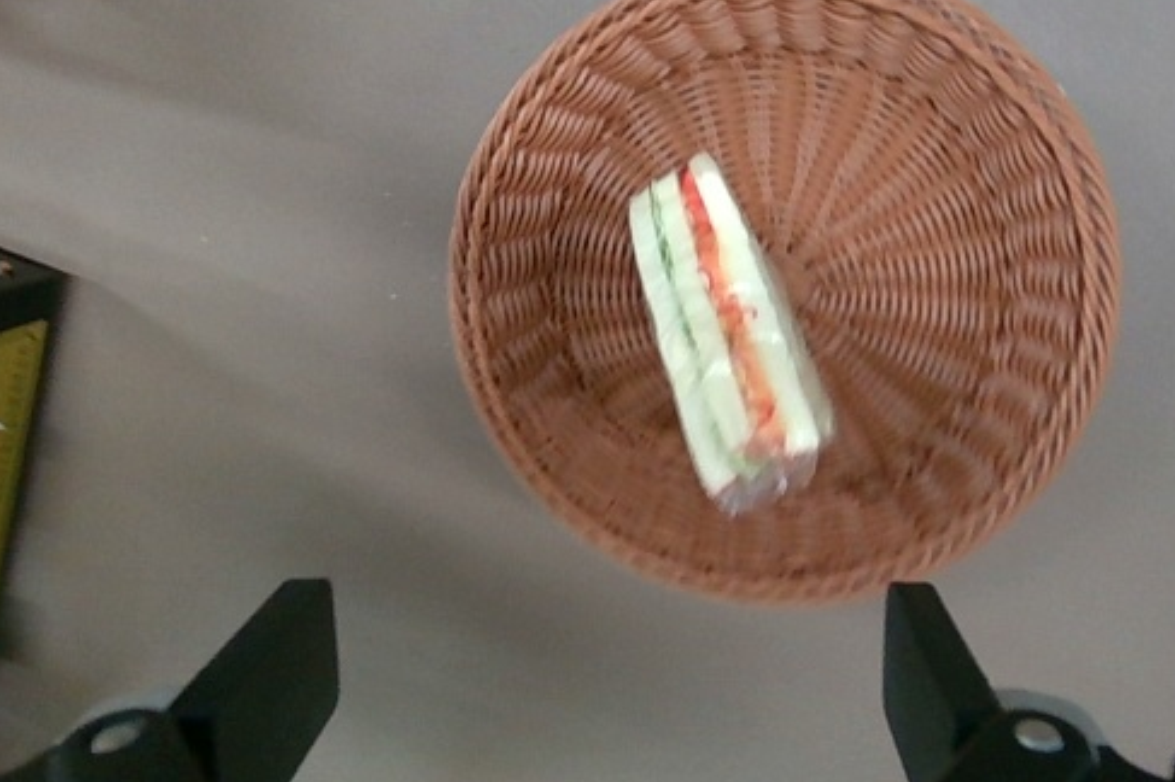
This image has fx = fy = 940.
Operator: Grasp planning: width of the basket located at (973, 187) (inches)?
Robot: 11.3 in, roughly.
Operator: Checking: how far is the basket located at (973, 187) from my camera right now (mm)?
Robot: 435 mm from the camera.
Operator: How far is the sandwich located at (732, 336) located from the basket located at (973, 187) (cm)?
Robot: I get 14.7 cm.
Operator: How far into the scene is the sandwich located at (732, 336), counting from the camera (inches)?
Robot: That's 14.6 in.
